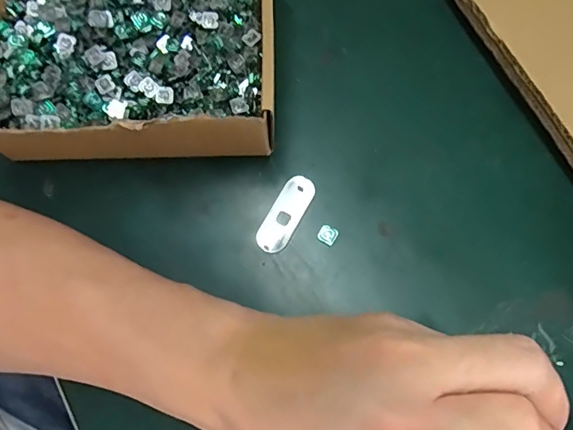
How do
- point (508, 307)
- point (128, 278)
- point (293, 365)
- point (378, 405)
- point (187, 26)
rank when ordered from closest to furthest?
point (378, 405), point (293, 365), point (128, 278), point (508, 307), point (187, 26)

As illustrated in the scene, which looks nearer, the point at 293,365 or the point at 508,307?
the point at 293,365

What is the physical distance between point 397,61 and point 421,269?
142mm

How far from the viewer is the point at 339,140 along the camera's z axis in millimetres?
284

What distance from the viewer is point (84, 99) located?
25.6cm

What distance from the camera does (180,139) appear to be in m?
0.242

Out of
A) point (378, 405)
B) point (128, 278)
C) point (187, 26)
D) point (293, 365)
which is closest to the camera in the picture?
point (378, 405)

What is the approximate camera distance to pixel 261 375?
175 millimetres

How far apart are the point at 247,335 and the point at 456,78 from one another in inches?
8.53

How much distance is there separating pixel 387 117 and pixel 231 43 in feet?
0.356

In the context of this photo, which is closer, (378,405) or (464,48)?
(378,405)

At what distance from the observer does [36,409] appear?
1.261ft

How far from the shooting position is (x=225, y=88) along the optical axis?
0.842ft

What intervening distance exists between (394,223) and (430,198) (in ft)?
0.089

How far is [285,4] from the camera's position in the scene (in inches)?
12.13

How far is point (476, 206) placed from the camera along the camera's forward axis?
0.874 feet

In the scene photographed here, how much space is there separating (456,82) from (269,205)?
0.148 meters

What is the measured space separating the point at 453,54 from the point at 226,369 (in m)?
0.246

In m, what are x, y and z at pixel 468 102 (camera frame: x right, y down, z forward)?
(0.117, -0.073, 0.288)

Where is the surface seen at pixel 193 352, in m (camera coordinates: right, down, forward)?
(-0.039, 0.058, 0.188)

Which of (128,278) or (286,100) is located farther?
(286,100)

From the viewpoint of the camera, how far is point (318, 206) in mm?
268

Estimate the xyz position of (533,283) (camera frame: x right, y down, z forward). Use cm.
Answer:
(13.8, 3.8, 25.2)
